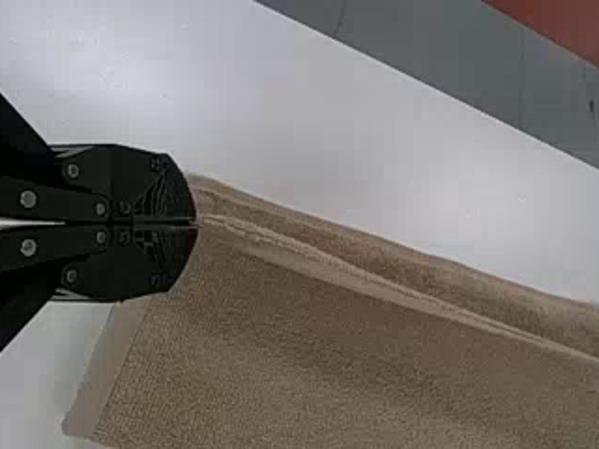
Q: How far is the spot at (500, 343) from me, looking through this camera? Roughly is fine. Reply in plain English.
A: Looks like 291 mm.
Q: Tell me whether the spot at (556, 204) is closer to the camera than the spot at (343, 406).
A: No.
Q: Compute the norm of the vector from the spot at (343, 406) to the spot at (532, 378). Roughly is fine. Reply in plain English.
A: Roughly 152 mm in a straight line.
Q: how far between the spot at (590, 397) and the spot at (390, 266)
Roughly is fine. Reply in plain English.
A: About 199 mm apart.
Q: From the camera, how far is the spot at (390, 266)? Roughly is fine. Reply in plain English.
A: Depth: 294 mm.
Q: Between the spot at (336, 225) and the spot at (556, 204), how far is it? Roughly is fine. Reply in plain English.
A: Estimated: 236 mm.
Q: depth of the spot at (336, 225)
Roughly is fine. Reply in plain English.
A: About 291 mm from the camera.
